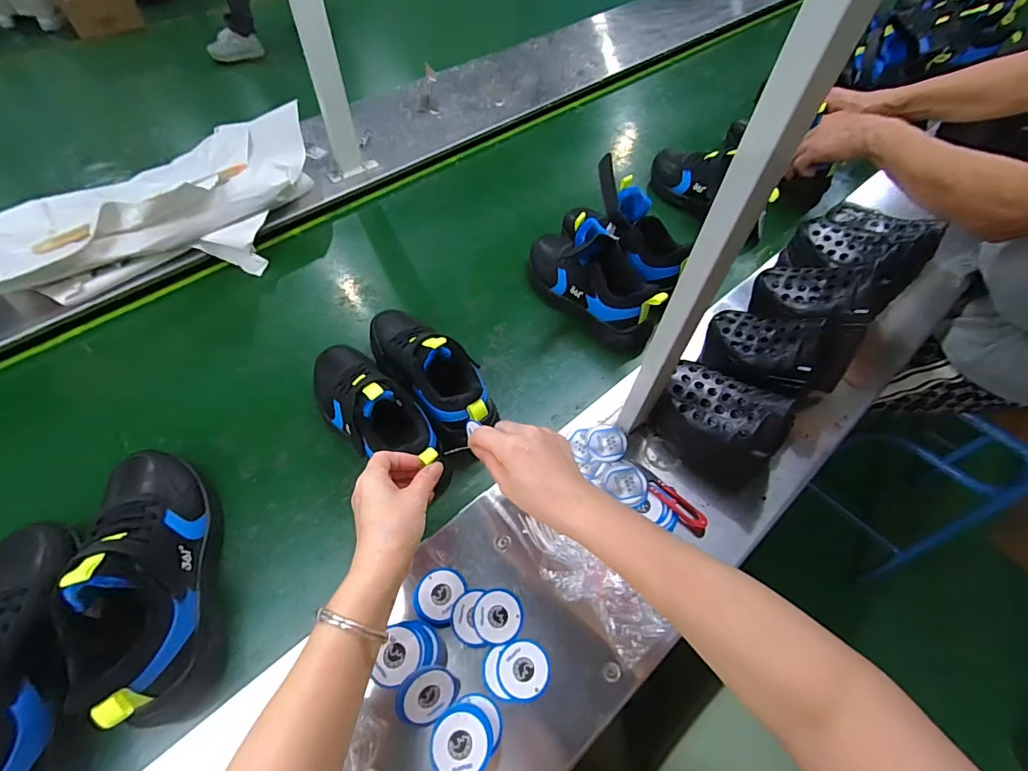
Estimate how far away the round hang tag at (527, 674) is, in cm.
43.0
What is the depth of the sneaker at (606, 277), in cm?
66.2
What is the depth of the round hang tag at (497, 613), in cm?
45.1
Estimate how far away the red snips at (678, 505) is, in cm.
52.3
